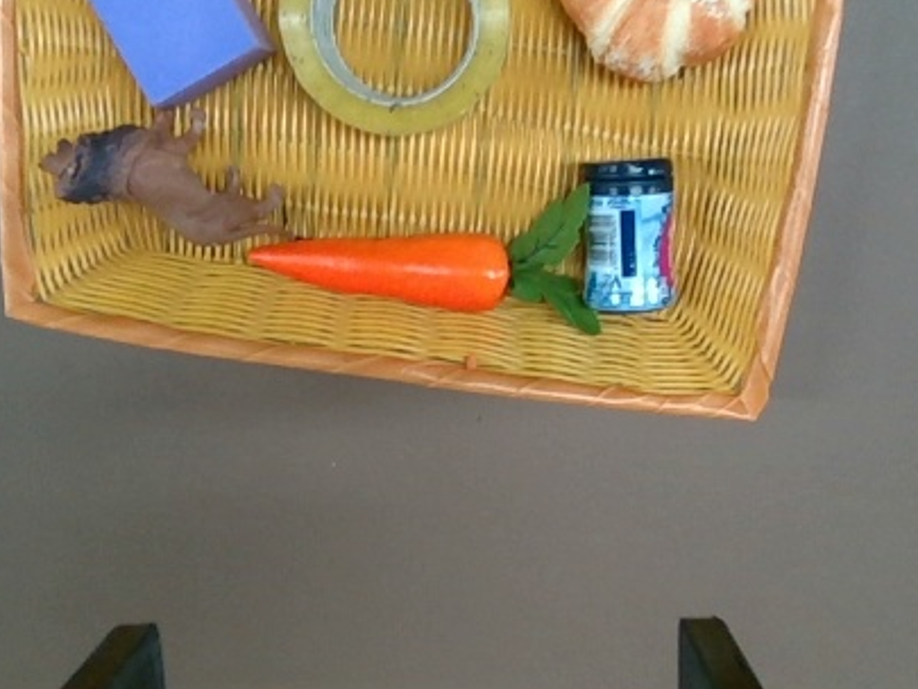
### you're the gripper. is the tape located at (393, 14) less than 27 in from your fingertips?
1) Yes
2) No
1

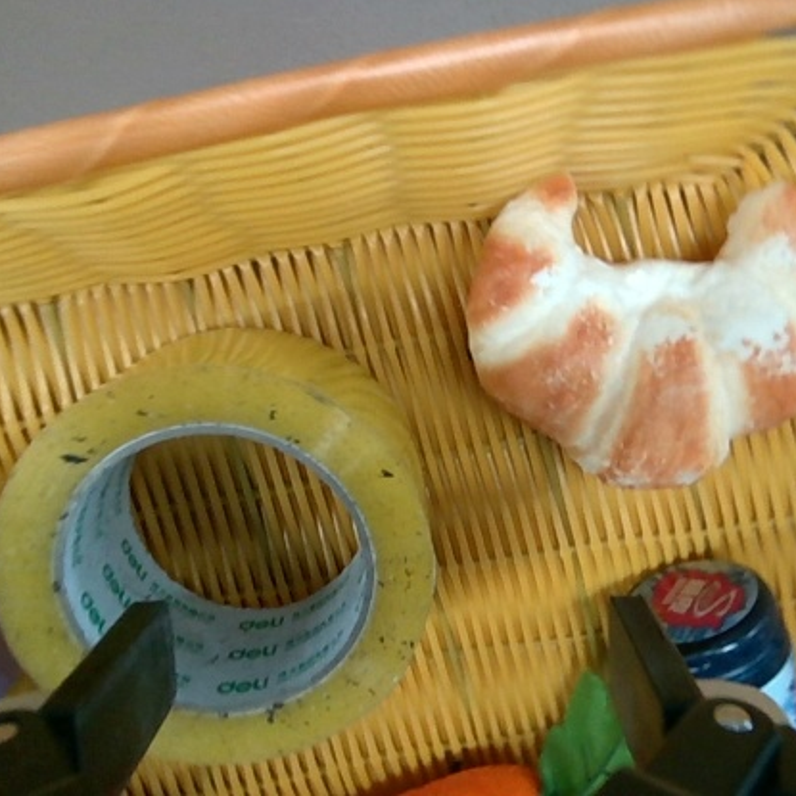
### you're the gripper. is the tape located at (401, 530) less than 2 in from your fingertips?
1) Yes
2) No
1

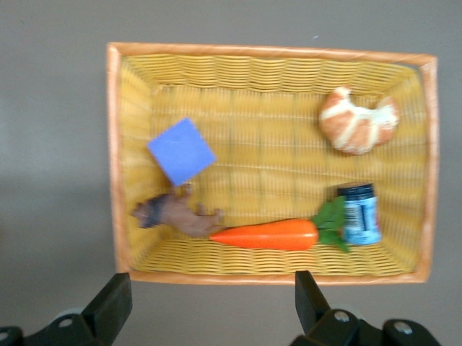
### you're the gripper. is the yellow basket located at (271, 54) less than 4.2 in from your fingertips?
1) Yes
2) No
2

